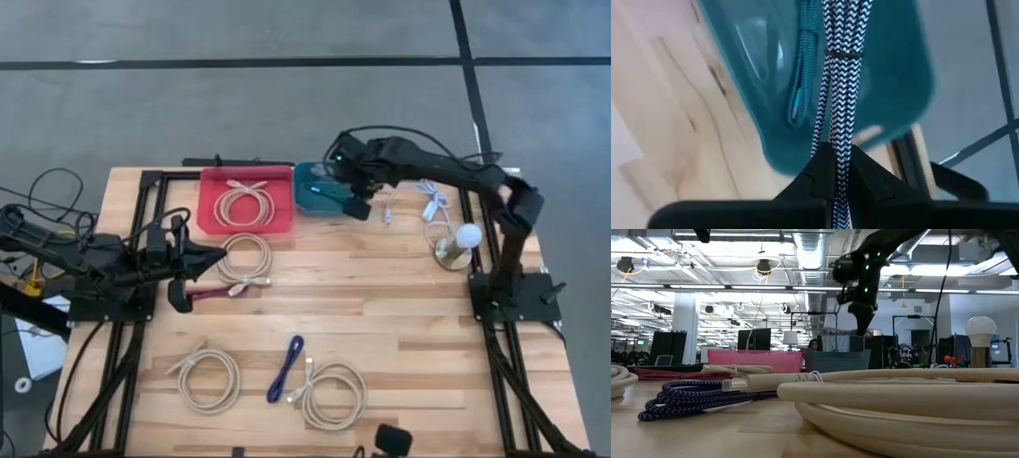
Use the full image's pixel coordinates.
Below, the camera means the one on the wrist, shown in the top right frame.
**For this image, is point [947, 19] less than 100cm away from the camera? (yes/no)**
no

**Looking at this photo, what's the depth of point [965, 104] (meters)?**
Maybe 1.465m.

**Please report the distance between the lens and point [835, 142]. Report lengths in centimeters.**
I'd say 8.9cm.

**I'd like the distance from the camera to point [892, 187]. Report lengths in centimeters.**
I'd say 6.5cm.

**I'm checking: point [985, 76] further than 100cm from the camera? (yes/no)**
yes

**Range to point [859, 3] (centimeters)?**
The camera is 7.9cm from point [859, 3].

